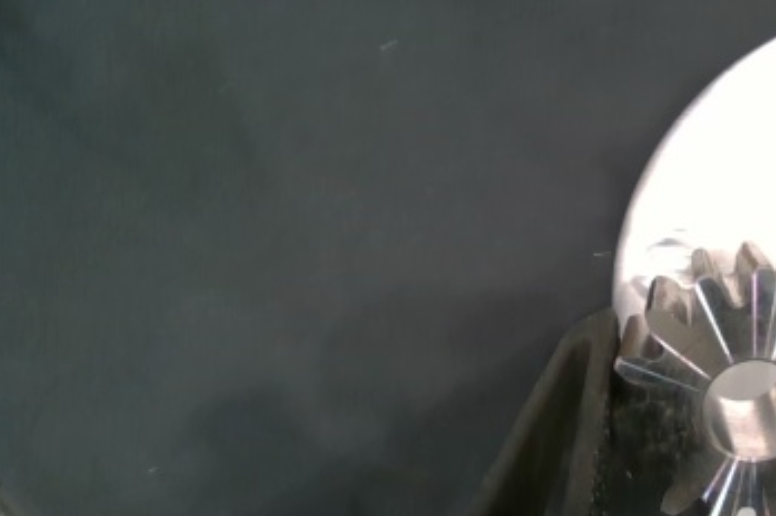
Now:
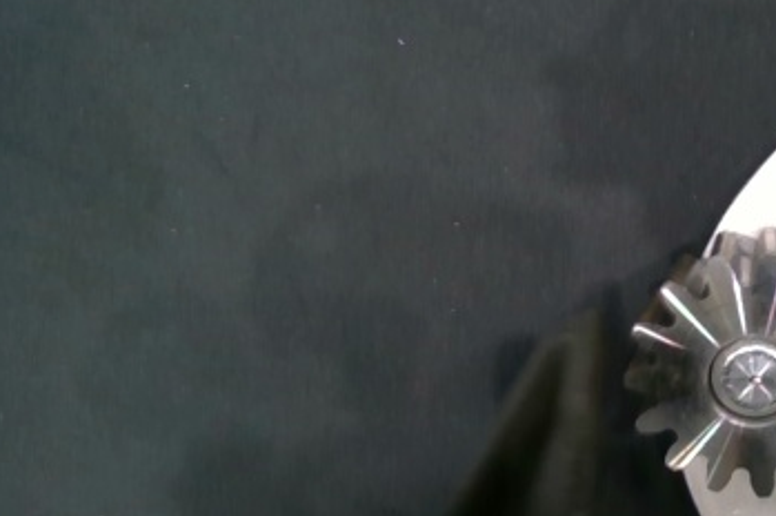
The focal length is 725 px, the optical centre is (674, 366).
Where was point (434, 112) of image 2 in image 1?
[419, 103]
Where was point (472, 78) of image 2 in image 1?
[448, 74]
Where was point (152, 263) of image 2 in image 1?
[196, 241]
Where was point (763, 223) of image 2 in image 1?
[680, 173]
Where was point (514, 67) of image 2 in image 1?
[480, 63]
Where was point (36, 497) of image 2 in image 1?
[99, 450]
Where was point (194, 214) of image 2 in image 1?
[230, 198]
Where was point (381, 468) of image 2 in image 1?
[383, 408]
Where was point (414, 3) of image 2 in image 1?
[401, 18]
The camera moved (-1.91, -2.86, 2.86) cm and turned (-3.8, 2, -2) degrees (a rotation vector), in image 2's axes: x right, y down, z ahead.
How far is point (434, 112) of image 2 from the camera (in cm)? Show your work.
Same point in image 1: (419, 103)
Lens distortion: small
With the camera's turn undone = (419, 103) rotated by (3.8, -2, 2) degrees = (393, 34)
Parallax in y = 34 − 112 = -78 px
Pixels from centre = 34 − 366 = -332 px
Depth = (focal length × move down − pixels from centre × move ahead) / parallax = (725 × (-2.86) − (-332) × 2.86) / (-78) = (-2073.5 − (-949.52)) / (-78) = -1123.98 / (-78) = 14.4 cm
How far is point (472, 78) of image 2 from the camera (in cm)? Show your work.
Same point in image 1: (448, 74)
Lens distortion: small
With the camera's turn undone = (448, 74) rotated by (3.8, -2, 2) degrees = (424, 4)
Parallax in y = 4 − 78 = -74 px
Pixels from centre = 4 − 366 = -362 px
Depth = (focal length × move down − pixels from centre × move ahead) / parallax = (725 × (-2.86) − (-362) × 2.86) / (-74) = (-2073.5 − (-1035.32)) / (-74) = -1038.18 / (-74) = 14.0 cm
